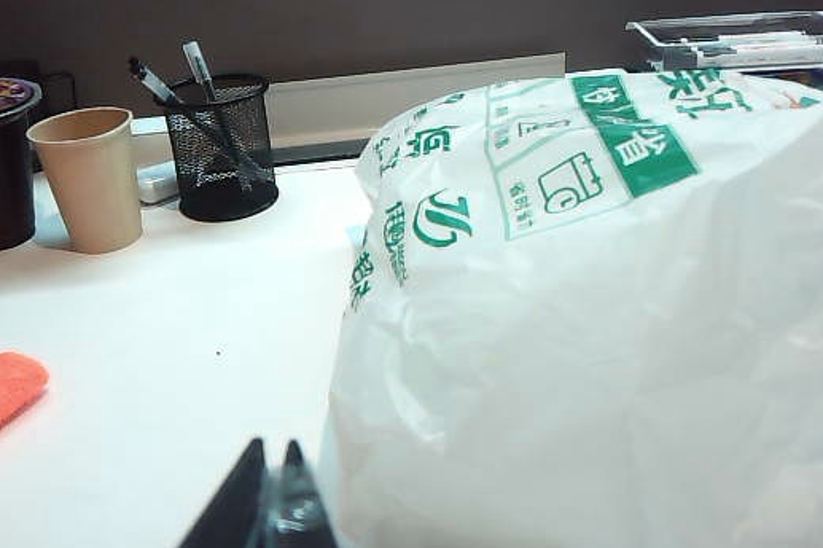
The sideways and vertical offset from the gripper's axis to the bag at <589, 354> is 8.2 cm right and 7.2 cm down.
